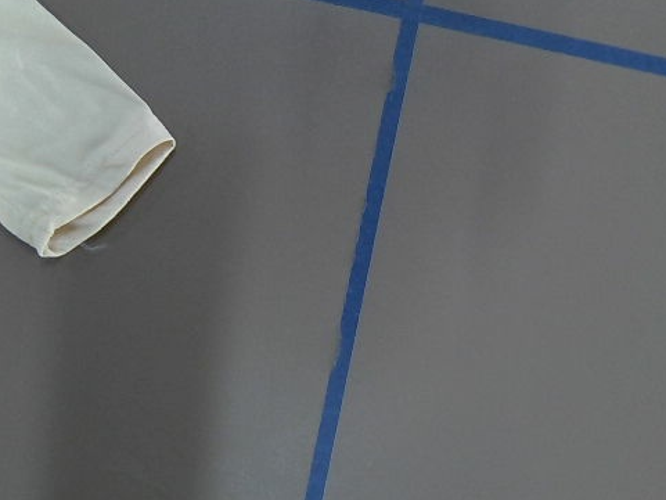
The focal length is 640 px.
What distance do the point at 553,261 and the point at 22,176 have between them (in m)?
0.295

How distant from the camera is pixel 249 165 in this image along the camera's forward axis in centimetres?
35.8

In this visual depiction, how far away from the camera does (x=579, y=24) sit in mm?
361

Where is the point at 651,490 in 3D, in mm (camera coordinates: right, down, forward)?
(187, 142, 367)

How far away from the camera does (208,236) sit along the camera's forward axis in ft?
1.174

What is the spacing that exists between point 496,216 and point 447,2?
0.398 feet

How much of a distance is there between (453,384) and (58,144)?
0.254 m

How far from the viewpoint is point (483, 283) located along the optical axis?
362 millimetres

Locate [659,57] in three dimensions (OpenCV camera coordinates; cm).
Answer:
(18.4, -10.8, 36.2)

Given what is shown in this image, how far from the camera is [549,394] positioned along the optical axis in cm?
36.4

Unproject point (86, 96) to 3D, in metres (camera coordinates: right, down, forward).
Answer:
(-0.132, -0.082, 0.349)

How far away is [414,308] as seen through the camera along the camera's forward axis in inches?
14.21

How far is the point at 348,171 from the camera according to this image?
1.177 ft

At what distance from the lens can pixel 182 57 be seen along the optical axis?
35.7 centimetres

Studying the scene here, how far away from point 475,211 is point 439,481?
0.156 meters

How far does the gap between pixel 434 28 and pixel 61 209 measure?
8.84 inches

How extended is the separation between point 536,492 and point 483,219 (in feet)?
0.531

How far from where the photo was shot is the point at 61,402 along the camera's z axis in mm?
356
